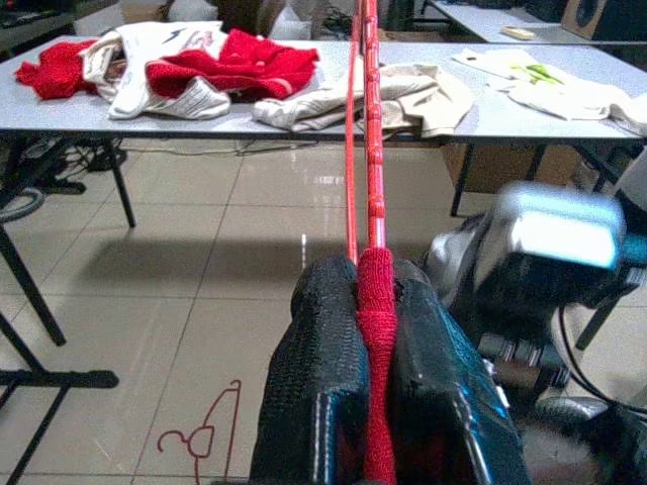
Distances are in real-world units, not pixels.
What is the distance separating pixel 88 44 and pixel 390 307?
1166mm

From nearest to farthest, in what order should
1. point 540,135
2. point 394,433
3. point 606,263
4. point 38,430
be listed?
point 394,433 → point 606,263 → point 540,135 → point 38,430

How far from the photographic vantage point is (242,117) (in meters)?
0.78

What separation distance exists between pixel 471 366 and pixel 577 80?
1.06 metres

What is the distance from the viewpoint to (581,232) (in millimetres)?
140

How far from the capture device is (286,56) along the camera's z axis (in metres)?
0.87

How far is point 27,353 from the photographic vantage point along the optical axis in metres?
1.02

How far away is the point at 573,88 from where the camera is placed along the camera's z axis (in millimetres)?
868

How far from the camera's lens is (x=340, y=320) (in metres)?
0.07

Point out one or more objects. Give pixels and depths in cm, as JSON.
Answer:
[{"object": "table", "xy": [243, 121], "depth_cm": 76.8}]

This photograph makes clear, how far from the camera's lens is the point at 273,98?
80.7cm

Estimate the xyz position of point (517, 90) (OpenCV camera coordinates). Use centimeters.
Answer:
(40.3, -32.4, 86.7)

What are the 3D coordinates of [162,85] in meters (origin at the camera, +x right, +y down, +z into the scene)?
(-0.308, -0.293, 0.758)

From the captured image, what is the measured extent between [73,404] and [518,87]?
1.32 meters

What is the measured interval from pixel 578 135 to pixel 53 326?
136.5 cm

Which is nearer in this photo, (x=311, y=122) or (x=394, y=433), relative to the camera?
(x=394, y=433)

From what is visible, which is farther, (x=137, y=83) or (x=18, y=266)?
(x=18, y=266)

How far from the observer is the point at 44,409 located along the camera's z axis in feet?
3.38
